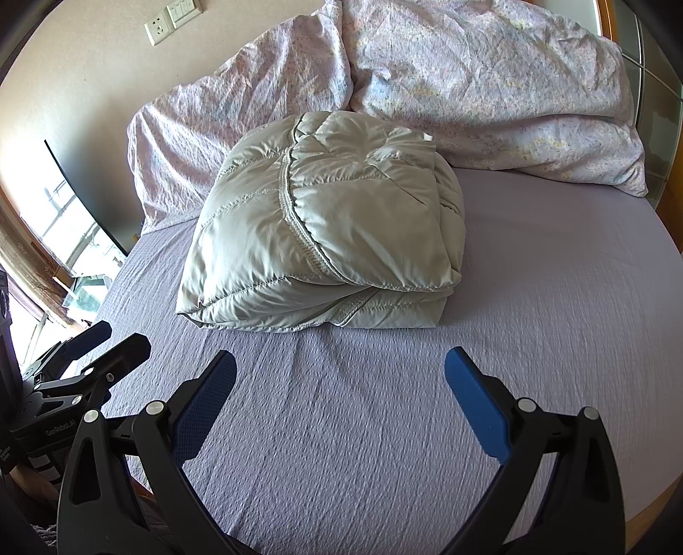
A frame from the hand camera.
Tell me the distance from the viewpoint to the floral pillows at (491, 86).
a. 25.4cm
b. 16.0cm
a
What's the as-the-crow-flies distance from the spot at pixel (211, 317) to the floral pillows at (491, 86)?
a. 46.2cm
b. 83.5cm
a
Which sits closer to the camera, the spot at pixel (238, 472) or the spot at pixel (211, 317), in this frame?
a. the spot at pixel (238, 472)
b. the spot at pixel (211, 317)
a
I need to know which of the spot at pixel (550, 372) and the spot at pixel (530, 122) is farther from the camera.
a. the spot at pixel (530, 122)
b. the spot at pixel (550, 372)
a
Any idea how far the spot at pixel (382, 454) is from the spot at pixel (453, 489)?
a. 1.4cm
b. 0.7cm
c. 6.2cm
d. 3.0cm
c
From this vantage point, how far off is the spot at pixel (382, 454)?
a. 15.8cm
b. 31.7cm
a
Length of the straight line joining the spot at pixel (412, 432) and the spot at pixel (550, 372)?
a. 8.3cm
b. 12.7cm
b
